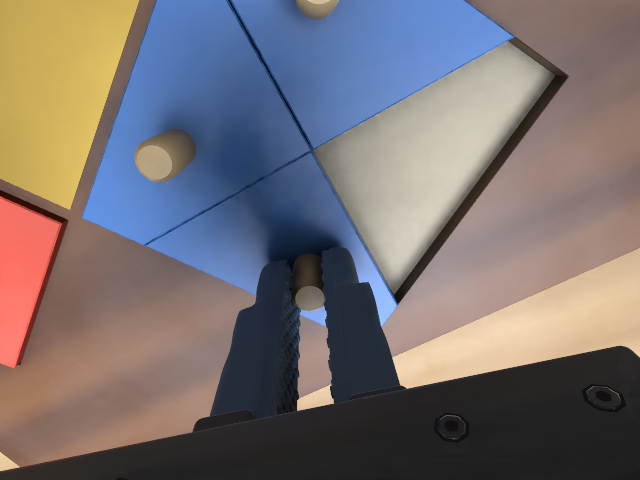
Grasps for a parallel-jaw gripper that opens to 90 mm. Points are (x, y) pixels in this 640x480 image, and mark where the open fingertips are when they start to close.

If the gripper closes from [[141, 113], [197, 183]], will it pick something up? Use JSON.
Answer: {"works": true}

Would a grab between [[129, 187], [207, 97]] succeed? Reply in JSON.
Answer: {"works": true}

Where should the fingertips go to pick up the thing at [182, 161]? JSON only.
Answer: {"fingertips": [[132, 101], [208, 191]]}

